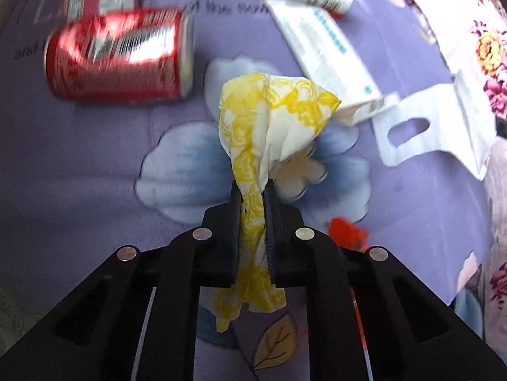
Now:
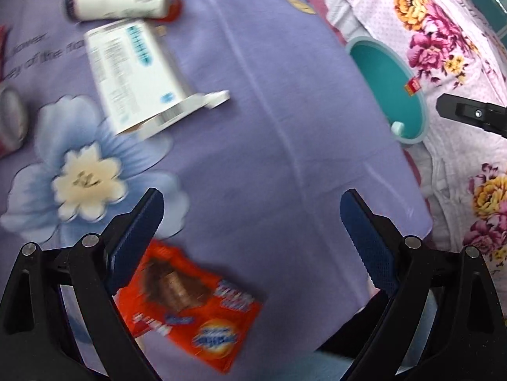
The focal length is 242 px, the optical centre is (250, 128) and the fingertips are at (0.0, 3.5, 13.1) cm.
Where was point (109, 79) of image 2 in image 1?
[310, 55]
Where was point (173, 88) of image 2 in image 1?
[371, 82]
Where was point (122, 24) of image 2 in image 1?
[303, 5]
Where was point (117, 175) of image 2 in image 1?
[310, 154]
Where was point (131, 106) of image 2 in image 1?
[338, 87]
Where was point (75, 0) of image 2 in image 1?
out of view
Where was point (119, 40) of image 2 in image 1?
[309, 20]
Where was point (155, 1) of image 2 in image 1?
out of view
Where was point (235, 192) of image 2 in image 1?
[401, 187]
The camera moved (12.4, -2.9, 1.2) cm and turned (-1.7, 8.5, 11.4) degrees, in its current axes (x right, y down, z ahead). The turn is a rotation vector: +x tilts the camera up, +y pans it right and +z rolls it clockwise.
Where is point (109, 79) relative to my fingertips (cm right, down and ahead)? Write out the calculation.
Same point in image 1: (310, 55)
Lens distortion: too large to triangulate
Depth by eye ≈ 17.2 cm
Right of the camera ≈ -11.6 cm
Down from the camera ≈ -4.0 cm
From the fingertips = (right, down, depth) - fingertips = (-11.6, -4.0, 17.2) - (0.0, 3.5, 13.1) = (-11.6, -7.5, 4.1) cm
Is that point where the fingertips would close? no
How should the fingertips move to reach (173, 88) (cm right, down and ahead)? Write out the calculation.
Same point in image 1: (371, 82)
Lens distortion: too large to triangulate
Depth by eye ≈ 18.1 cm
Right of the camera ≈ -6.0 cm
Down from the camera ≈ -3.1 cm
From the fingertips = (right, down, depth) - fingertips = (-6.0, -3.1, 18.1) - (0.0, 3.5, 13.1) = (-6.0, -6.6, 5.0) cm
Is that point where the fingertips would close? no
